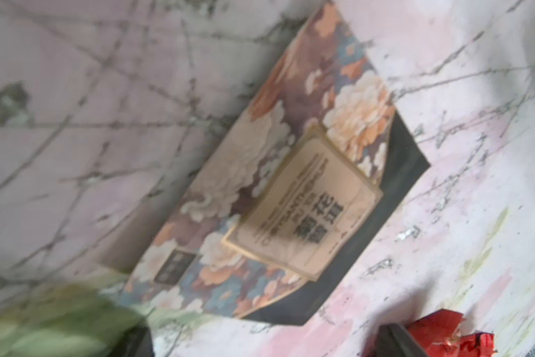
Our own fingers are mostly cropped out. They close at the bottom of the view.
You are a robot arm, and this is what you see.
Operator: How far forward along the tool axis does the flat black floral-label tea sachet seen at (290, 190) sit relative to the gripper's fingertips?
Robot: 0.8 in.
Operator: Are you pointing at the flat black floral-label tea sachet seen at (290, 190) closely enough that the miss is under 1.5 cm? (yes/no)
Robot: No.
